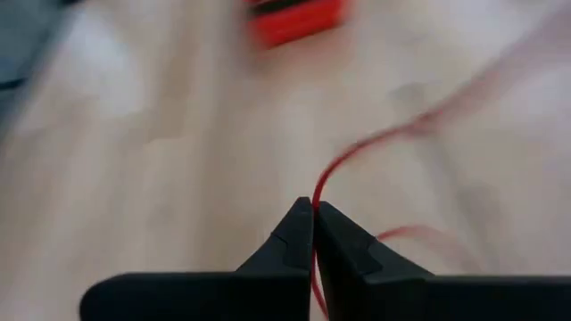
Prompt: From this vantage point, how far off is pixel 290,89? (Unit: centimeters)
Response: 26.2cm

Prompt: Distance of pixel 244,68 from camera < 64cm?
Response: Yep

Prompt: Let me know the depth of pixel 161,164. (Unit: centimeters)
Response: 23.3cm

Prompt: Is it pixel 466,14 or pixel 269,124 that's farther from the camera?
Response: Pixel 466,14

Prompt: For this image, determine the depth of pixel 359,164. (Unit: centimeters)
Response: 21.1cm

Prompt: Could you estimate how far pixel 227,138 is from the camera? (Unit: centimeters)
Response: 23.9cm

Prompt: What's the length of the vector from pixel 227,138 to pixel 244,68? (Unit: centimeters)
Response: 8.7cm

Prompt: need distance pixel 290,89 to pixel 359,164
(Unit: centimeters)
Response: 9.8cm

